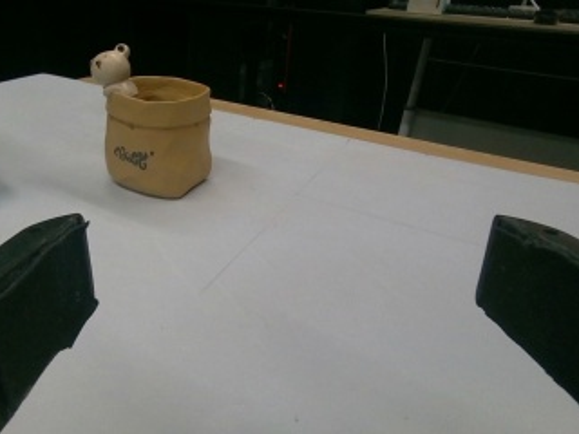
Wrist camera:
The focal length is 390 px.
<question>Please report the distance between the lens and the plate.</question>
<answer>Plate not visible</answer>
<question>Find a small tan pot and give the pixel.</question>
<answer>(160, 136)</answer>
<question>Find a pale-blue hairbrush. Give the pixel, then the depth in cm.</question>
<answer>No pale-blue hairbrush in this image</answer>
